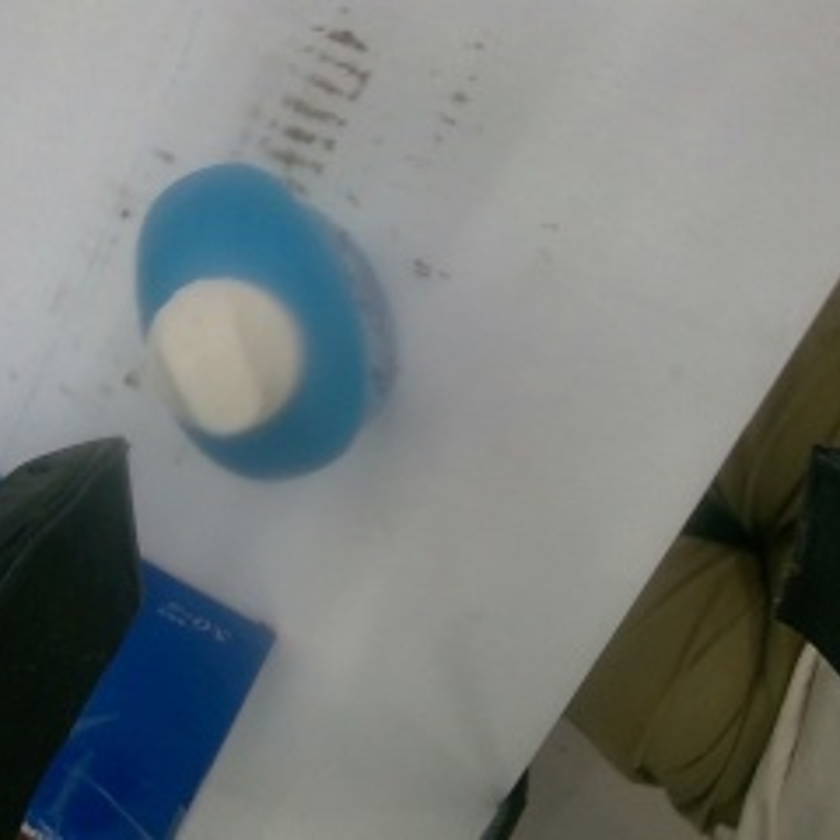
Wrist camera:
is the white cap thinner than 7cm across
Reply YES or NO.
YES.
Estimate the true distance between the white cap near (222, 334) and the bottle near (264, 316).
1.0cm.
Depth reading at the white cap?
15.4cm.
